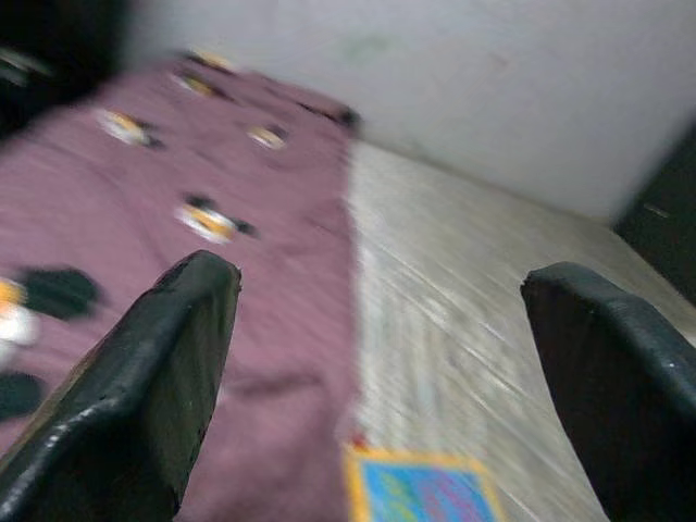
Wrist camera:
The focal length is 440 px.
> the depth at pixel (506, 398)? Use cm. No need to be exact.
around 66 centimetres
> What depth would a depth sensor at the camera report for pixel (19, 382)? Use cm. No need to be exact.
around 41 centimetres
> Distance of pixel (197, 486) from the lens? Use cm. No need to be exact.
around 35 centimetres
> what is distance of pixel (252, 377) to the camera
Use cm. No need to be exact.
around 43 centimetres
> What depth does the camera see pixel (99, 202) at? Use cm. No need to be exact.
around 68 centimetres
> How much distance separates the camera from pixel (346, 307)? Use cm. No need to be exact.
around 66 centimetres
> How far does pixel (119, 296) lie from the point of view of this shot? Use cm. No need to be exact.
around 54 centimetres
